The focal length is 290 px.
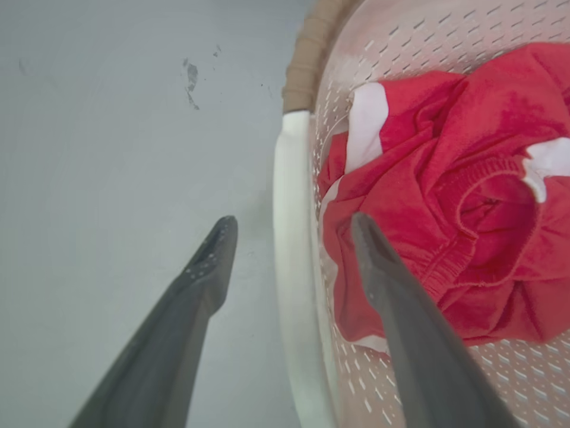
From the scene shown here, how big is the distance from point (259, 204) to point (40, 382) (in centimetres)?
26.9

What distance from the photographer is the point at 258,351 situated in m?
0.26

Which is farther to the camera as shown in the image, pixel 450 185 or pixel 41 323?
pixel 41 323

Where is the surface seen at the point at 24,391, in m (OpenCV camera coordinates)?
(-0.250, 0.170, 0.281)

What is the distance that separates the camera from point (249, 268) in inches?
9.84

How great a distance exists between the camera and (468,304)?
22.7 centimetres

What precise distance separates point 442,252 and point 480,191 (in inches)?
2.12

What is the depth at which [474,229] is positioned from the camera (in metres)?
0.21

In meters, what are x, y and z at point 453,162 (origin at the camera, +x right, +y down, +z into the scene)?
(0.127, -0.039, 0.210)

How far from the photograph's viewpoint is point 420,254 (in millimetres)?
210

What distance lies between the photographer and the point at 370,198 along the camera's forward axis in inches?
8.58

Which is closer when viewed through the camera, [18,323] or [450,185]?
[450,185]

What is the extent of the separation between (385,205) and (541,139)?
0.12 m

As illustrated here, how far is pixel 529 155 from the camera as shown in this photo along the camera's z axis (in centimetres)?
19.3

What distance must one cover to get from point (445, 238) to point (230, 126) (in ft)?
0.61

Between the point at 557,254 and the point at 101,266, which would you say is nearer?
the point at 557,254

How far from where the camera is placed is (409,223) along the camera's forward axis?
21.2 centimetres

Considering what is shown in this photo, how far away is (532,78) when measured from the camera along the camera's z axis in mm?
189

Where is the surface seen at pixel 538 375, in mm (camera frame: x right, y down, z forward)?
(178, 114, 189)

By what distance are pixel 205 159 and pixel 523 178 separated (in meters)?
0.24
